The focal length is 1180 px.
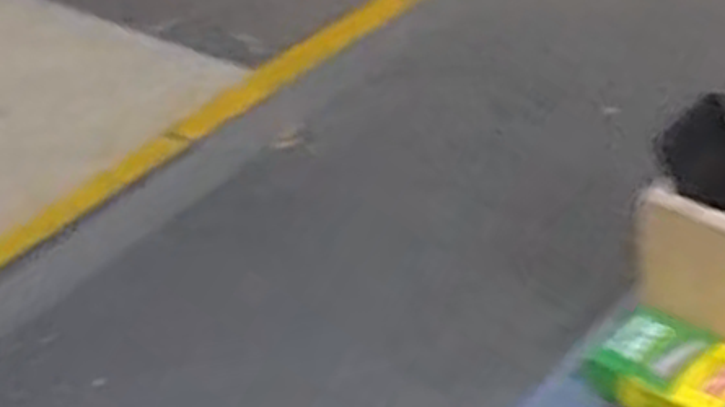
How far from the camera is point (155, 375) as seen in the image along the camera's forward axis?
6.934ft

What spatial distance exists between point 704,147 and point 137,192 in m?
1.842

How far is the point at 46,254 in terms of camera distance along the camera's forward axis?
2.453 m

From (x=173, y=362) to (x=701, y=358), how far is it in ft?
4.739

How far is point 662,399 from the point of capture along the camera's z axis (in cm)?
81.2

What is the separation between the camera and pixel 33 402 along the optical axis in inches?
82.73

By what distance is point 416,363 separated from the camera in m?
2.047

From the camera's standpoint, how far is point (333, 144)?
2.744m

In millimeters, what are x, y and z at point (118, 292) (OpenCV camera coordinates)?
(-459, 170, 2287)

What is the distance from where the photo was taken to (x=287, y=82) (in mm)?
2886

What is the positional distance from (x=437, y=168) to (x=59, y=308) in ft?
3.181

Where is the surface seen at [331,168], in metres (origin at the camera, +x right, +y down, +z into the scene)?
(-0.067, -0.077, 2.669)

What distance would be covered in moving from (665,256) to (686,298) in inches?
1.39

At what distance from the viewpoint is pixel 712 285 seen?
2.661 ft

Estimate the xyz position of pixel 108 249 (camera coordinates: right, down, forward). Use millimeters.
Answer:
(-501, 95, 2413)

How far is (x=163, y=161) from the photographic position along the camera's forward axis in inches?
104.93

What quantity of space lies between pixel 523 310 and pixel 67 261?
90.8 cm

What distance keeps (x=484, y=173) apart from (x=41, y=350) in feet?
3.814
